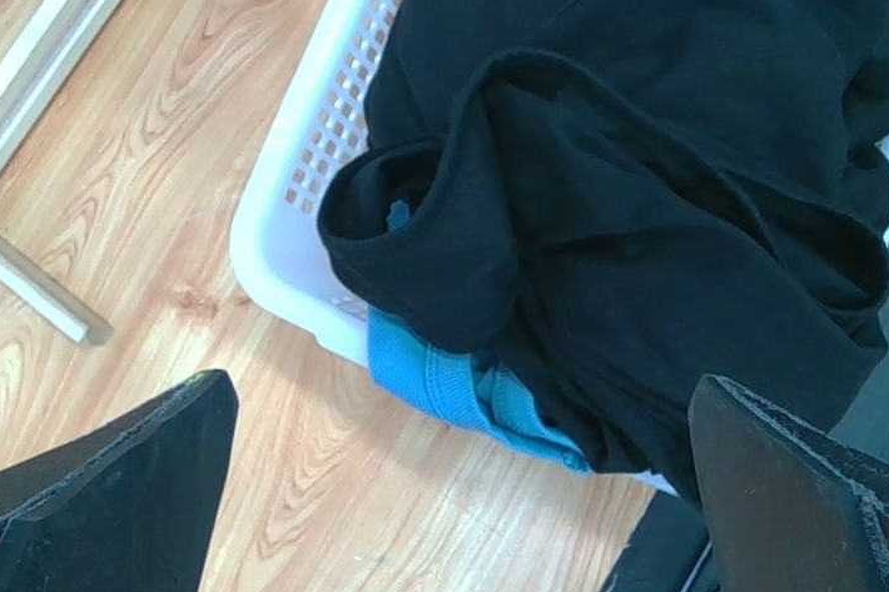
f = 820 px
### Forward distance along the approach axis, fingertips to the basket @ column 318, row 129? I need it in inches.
9.1 in or so.

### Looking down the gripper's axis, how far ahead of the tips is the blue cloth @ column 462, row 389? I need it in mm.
97 mm in the pointing direction.

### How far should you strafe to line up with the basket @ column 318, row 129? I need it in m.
Around 0.073 m left.

